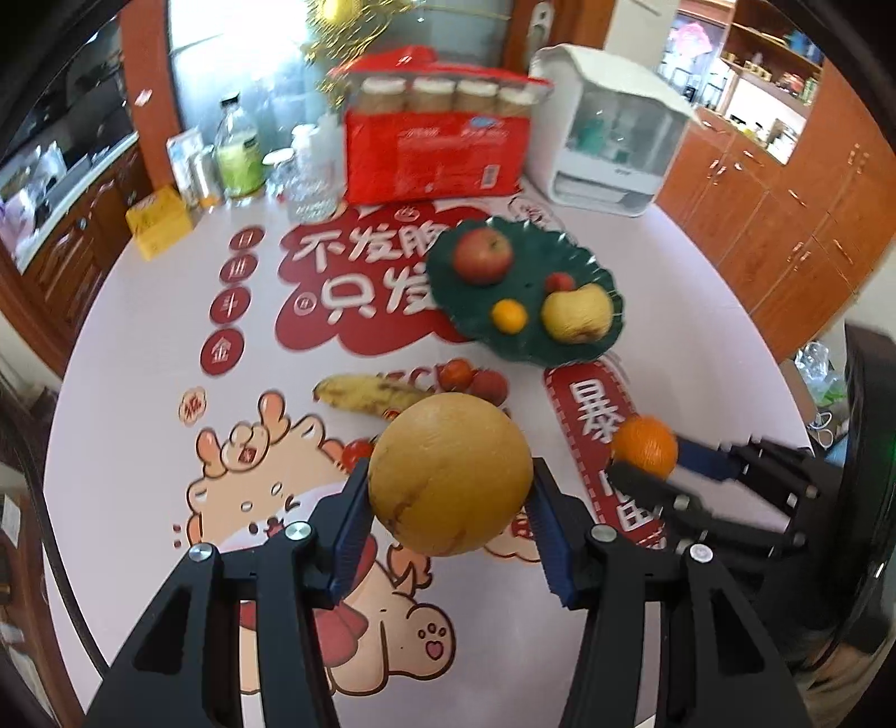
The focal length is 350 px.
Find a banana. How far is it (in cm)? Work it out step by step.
Location: (356, 392)
Opposite edges: (367, 413), (375, 376)
Size in pixels = √((375 − 367)² + (413 − 376)²) = 38 px
Actual size ≈ 3.1 cm
Depth = focal length × actual size ÷ size in pixels = 350 × 3.1 ÷ 38 = 28.6 cm
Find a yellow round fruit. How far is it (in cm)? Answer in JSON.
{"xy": [449, 476], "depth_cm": 8.6}
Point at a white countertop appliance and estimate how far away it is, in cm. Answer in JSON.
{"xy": [608, 130], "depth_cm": 41.2}
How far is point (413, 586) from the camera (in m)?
0.23
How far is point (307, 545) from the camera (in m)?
0.07
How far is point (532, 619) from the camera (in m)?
0.22
